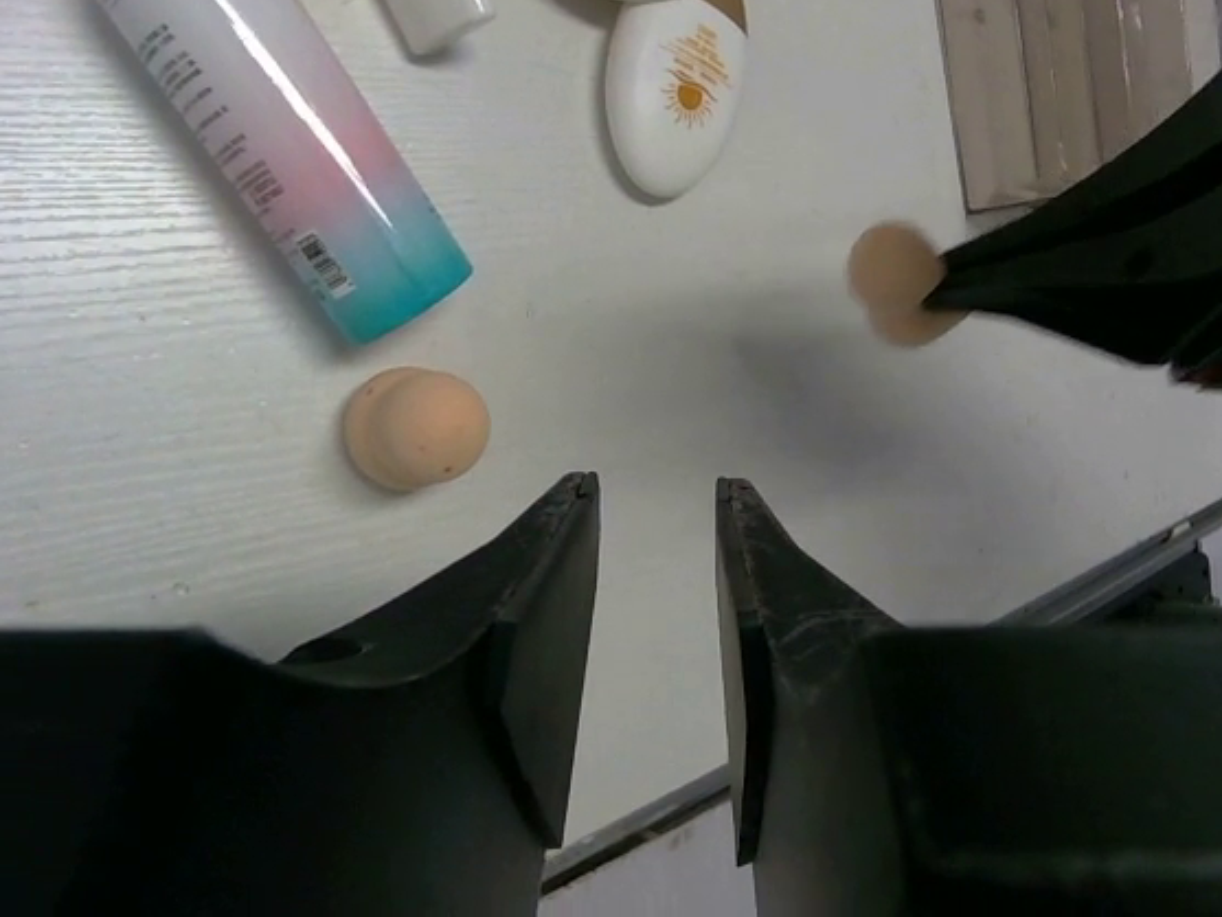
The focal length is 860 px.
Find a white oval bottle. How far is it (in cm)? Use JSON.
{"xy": [674, 66], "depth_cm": 32.8}
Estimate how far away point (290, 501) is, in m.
0.267
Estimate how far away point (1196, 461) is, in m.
0.647
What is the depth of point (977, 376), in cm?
48.1
